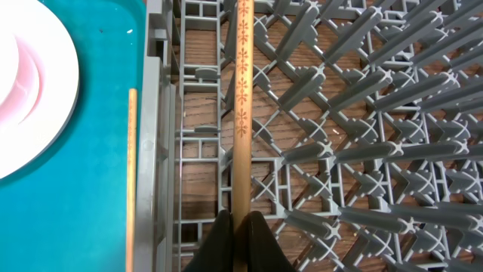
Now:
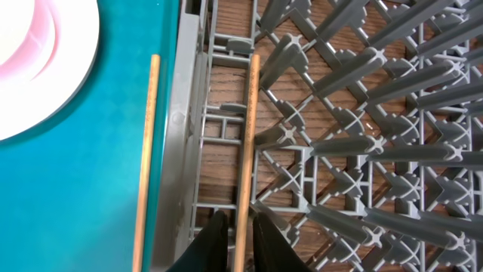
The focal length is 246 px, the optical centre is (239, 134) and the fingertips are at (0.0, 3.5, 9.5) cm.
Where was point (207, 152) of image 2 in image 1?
[188, 172]
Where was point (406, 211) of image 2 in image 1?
[377, 206]
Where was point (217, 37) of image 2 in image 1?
[186, 67]
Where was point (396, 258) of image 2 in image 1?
[372, 250]
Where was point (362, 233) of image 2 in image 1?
[324, 228]
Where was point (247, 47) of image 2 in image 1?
[214, 74]
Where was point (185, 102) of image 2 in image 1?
[153, 131]
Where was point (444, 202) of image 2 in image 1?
[410, 194]
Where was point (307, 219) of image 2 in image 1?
[285, 224]
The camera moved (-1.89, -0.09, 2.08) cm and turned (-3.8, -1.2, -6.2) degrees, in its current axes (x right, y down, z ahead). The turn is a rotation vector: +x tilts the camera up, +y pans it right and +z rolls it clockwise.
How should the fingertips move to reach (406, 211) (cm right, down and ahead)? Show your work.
In image 1: (377, 206)
Lens distortion: small
Corrected for the turn = (377, 206) rotated by (3.8, 1.2, 6.2) degrees = (373, 204)
Parallax in x = 373 - 406 = -33 px
Pixels from centre = 373 - 239 = 134 px
Depth = (focal length * move right - pixels from centre * move ahead) / parallax = (246 * (-1.89) - 134 * 2.08) / (-33) = (-464.94 - 278.72) / (-33) = -743.66 / (-33) = 22.5 cm
Right of the camera ~ 15.5 cm
Down from the camera ~ 7.1 cm
From the fingertips = (right, down, depth) - fingertips = (15.5, 7.1, 22.5) - (0.0, 3.5, 9.5) = (15.5, 3.6, 13.0) cm
Between the fingers? no
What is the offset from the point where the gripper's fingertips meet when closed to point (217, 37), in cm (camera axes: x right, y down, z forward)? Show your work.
In image 1: (186, 67)
Lens distortion: small
Corrected for the turn = (186, 67) rotated by (3.8, 1.2, 6.2) degrees = (199, 44)
Parallax in x = 199 - 217 = -18 px
Pixels from centre = 199 - 239 = -40 px
Depth = (focal length * move right - pixels from centre * move ahead) / parallax = (246 * (-1.89) - (-40) * 2.08) / (-18) = (-464.94 - (-83.2)) / (-18) = -381.74 / (-18) = 21.2 cm
Right of the camera = (x - centre x) * depth / focal length = (217 - 239) * 21.2 / 246 = -1.9 cm
Down from the camera = (y - centre y) * depth / focal length = (37 - 134) * 21.2 / 246 = -8.4 cm
From the fingertips = (right, down, depth) - fingertips = (-1.9, -8.4, 21.2) - (0.0, 3.5, 9.5) = (-1.9, -11.9, 11.7) cm
Between the fingers? no
